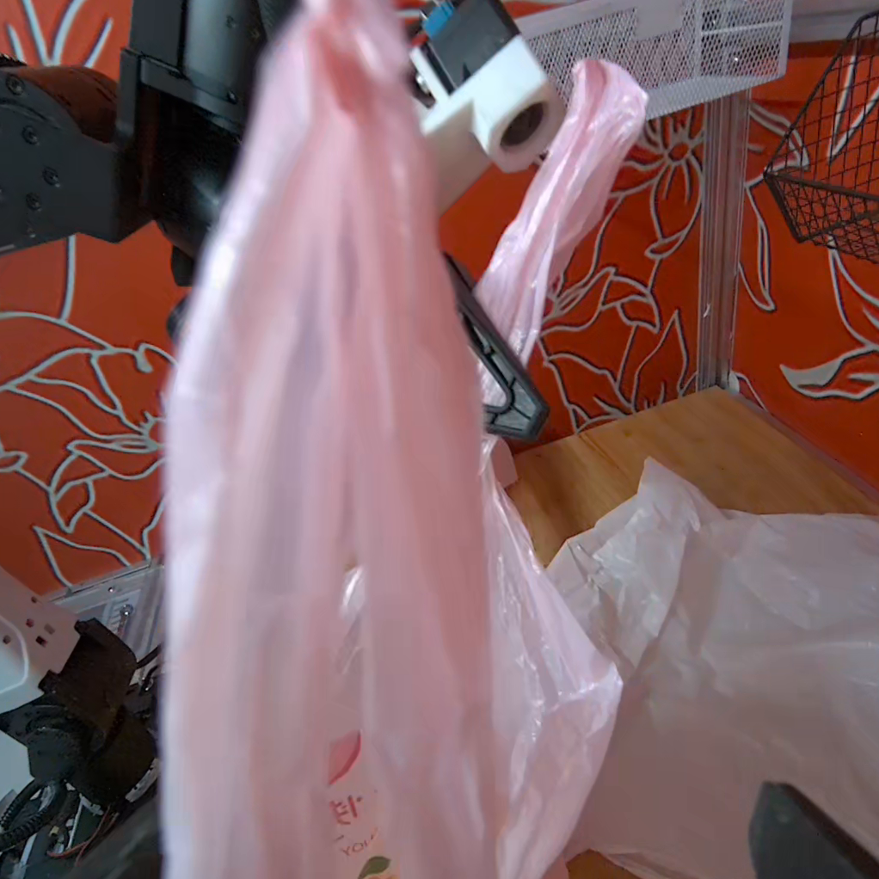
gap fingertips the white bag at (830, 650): 44 cm
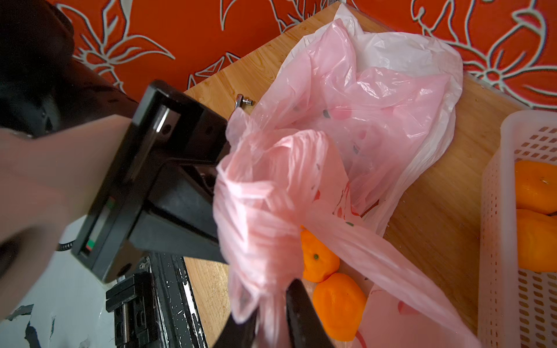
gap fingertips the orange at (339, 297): 23 cm
